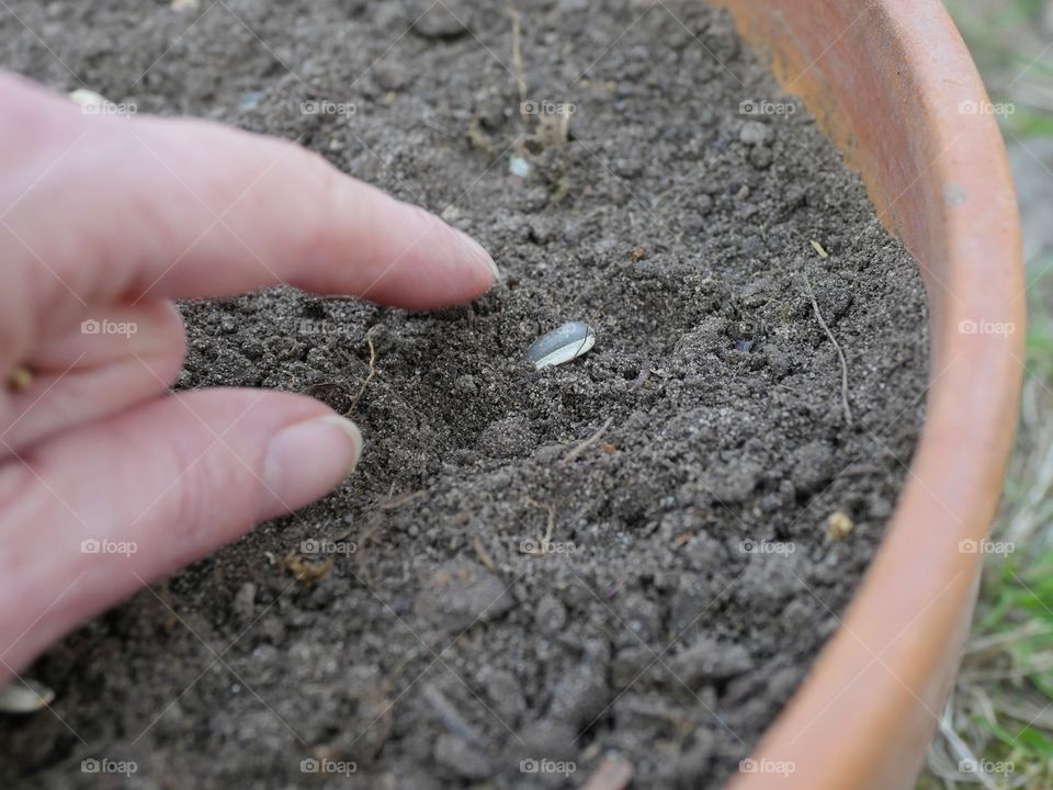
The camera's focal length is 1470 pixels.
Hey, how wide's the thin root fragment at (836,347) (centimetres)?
0.1 cm.
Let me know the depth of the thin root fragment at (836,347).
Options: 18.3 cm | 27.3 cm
27.3 cm
